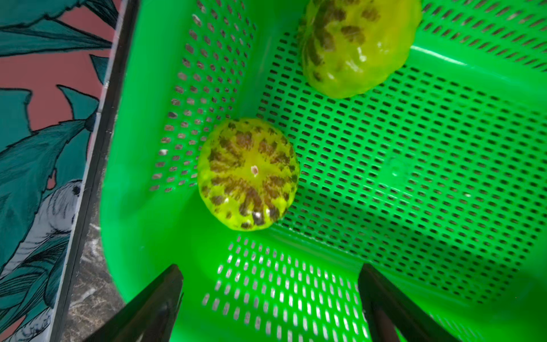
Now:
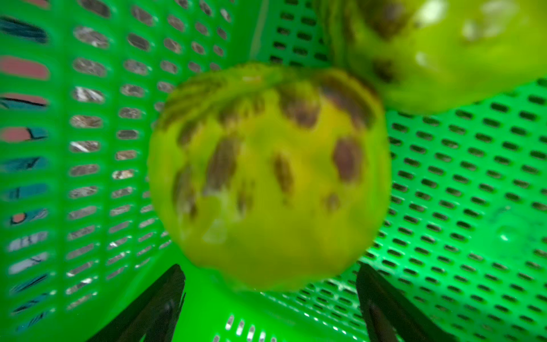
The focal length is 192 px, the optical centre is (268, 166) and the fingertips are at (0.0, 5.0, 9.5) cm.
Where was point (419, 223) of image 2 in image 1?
[352, 167]
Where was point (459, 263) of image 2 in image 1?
[374, 190]
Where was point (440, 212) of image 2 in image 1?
[362, 160]
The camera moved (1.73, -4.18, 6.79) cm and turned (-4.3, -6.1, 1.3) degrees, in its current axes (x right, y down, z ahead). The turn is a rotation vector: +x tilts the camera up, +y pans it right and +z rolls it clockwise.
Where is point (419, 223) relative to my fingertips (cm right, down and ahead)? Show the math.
In image 1: (352, 167)
Lens distortion: small
With the camera's turn undone = (352, 167) rotated by (4.3, 6.1, -1.3) degrees = (378, 150)
Disparity in y = 150 − 223 = -73 px
Pixels from centre = 150 − 166 = -16 px
Depth = (focal length × move down − pixels from centre × move ahead) / disparity = (192 × (-4.18) − (-16) × 6.79) / (-73) = (-802.56 − (-108.64)) / (-73) = -693.92 / (-73) = 9.5 cm
Right of the camera = (x − centre x) × depth / focal length = (419 − 268) × 9.5 / 192 = 7.5 cm
Down from the camera = (y − centre y) × depth / focal length = (223 − 166) × 9.5 / 192 = 2.8 cm
Offset = (right, down, depth) − fingertips = (7.5, 2.8, 9.5) − (0.0, 5.0, 9.5) = (7.5, -2.2, 0.0) cm
Would the fingertips close on that exact spot? no
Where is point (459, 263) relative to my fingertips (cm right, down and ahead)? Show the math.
In image 1: (374, 190)
Lens distortion: small
With the camera's turn undone = (374, 190) rotated by (4.3, 6.1, -1.3) degrees = (402, 174)
Disparity in y = 174 − 263 = -89 px
Pixels from centre = 174 − 166 = 8 px
Depth = (focal length × move down − pixels from centre × move ahead) / disparity = (192 × (-4.18) − 8 × 6.79) / (-89) = (-802.56 − 54.32) / (-89) = -856.88 / (-89) = 9.6 cm
Right of the camera ≈ 9.6 cm
Down from the camera ≈ 4.6 cm
Offset = (right, down, depth) − fingertips = (9.6, 4.6, 9.6) − (0.0, 5.0, 9.5) = (9.6, -0.4, 0.1) cm
Would the fingertips close on that exact spot? no
